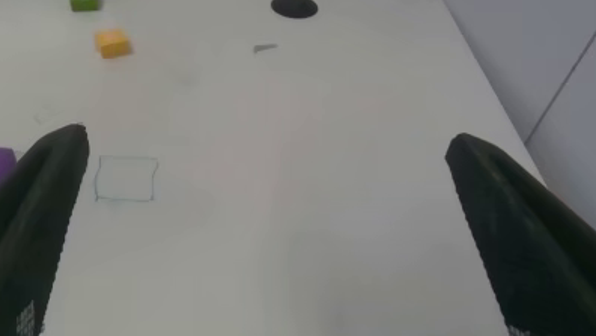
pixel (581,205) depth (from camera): 457 millimeters
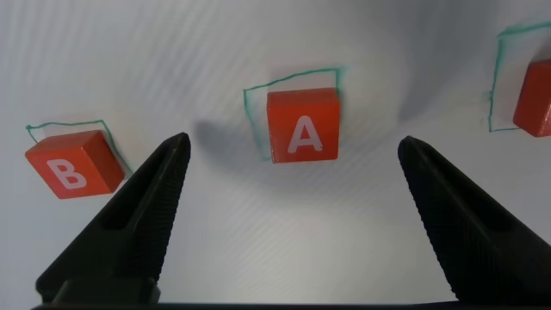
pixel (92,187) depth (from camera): 136 millimeters
